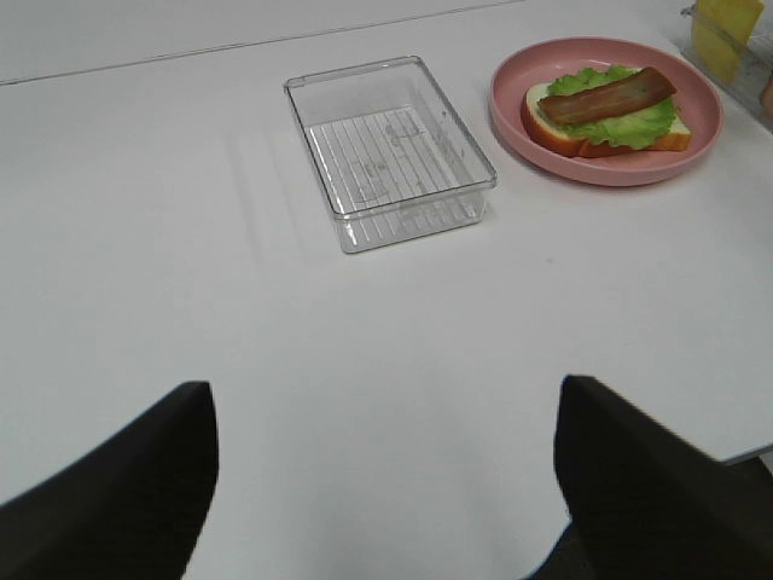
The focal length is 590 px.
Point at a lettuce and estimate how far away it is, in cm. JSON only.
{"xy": [637, 129], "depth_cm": 53.0}
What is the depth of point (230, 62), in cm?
65.3
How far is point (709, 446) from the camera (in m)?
0.370
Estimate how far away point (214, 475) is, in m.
0.117
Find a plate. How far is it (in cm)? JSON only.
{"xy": [551, 59], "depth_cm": 62.7}
